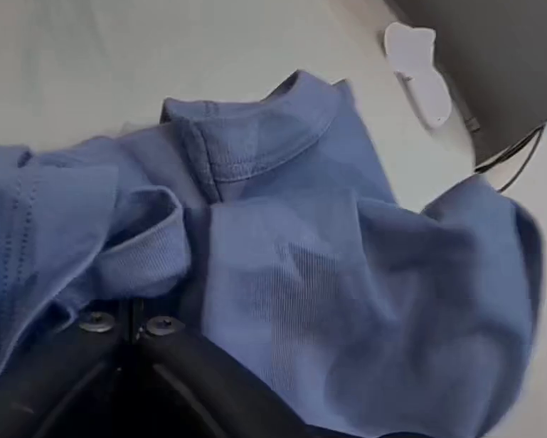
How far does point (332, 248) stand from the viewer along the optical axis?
0.122 meters

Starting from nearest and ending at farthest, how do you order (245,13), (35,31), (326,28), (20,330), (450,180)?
1. (20,330)
2. (35,31)
3. (245,13)
4. (326,28)
5. (450,180)

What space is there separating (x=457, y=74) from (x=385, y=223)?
1.517 ft

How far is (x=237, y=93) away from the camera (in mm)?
189

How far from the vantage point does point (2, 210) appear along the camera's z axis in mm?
79

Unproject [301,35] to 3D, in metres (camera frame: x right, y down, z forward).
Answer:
(0.025, -0.125, 0.268)

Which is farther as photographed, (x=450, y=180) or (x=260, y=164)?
(x=450, y=180)

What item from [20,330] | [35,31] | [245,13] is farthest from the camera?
[245,13]

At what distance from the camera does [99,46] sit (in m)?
0.137

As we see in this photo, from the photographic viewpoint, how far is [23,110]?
10.7cm

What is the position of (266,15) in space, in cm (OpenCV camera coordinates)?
(0.1, -13.0, 24.4)

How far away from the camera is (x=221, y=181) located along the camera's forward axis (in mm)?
119

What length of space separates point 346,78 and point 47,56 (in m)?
0.226

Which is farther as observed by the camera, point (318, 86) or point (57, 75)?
point (318, 86)

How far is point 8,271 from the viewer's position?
79 mm

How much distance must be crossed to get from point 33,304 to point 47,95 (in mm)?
74

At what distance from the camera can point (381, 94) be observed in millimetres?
335

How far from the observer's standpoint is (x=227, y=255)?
109mm

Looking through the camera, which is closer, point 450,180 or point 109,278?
point 109,278

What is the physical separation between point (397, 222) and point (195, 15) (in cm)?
14.3

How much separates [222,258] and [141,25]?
0.116 meters

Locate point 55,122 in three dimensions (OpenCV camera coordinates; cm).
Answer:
(-7.0, -3.0, 11.5)

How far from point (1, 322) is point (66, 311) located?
0.052 ft
